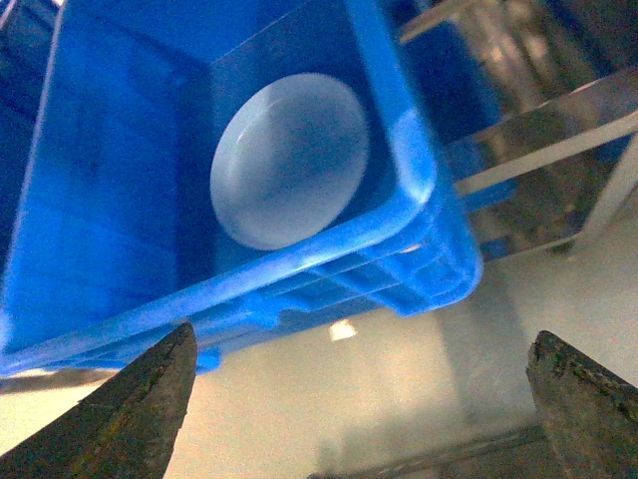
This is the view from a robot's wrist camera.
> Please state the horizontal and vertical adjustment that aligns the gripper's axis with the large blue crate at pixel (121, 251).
Left 215 mm, then down 130 mm.
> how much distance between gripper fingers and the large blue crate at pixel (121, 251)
362 mm.
